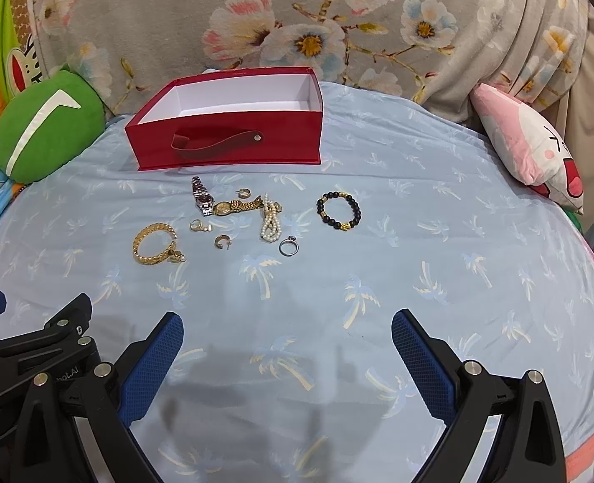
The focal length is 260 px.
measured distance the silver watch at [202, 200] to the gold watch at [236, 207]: 51 millimeters.
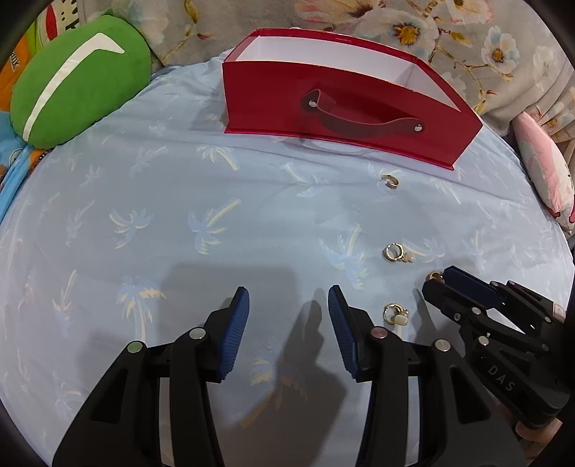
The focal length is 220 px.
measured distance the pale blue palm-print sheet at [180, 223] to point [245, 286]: 75 millimeters.
